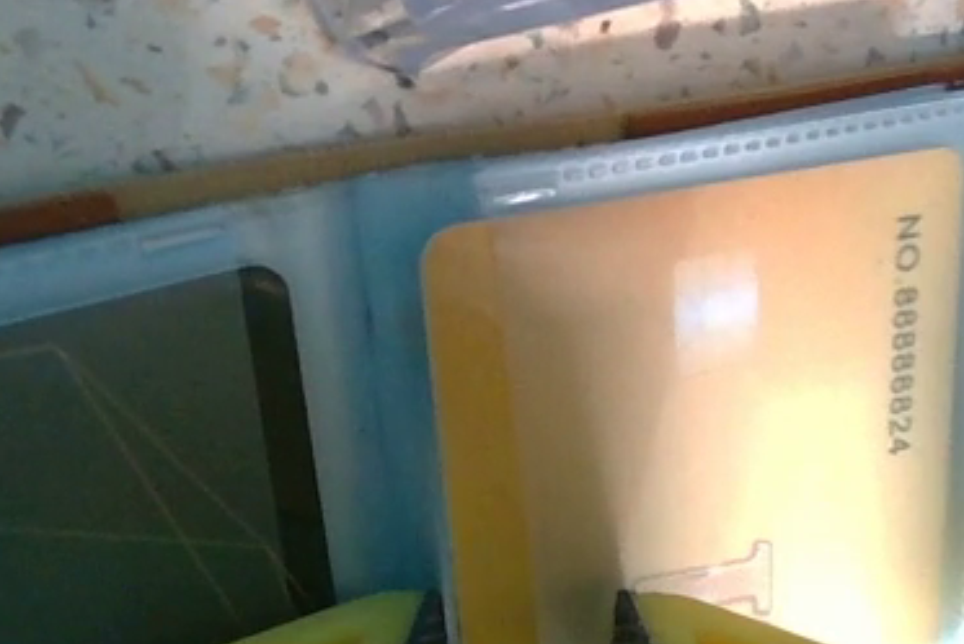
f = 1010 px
Prompt: If the arm reached for the image centre instead of the orange card at <722, 404>, which way would it be off from the orange card at <722, 404>, left or right?
Response: Left

Prompt: To make the centring error on the orange card at <722, 404> worse, should the camera be rotated left or right?
Response: Left

